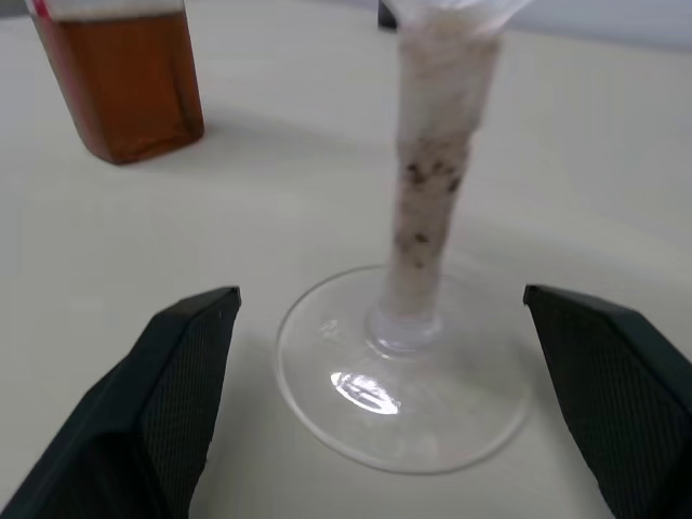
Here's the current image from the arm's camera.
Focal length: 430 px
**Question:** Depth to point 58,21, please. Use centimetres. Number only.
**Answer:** 16.9

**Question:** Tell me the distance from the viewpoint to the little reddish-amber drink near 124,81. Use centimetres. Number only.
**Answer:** 19.0

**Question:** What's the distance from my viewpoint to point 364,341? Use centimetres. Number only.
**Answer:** 12.0

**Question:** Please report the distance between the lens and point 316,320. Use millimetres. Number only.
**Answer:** 126

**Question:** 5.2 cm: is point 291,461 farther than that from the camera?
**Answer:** Yes.

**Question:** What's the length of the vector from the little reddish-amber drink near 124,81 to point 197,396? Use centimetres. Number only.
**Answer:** 17.2

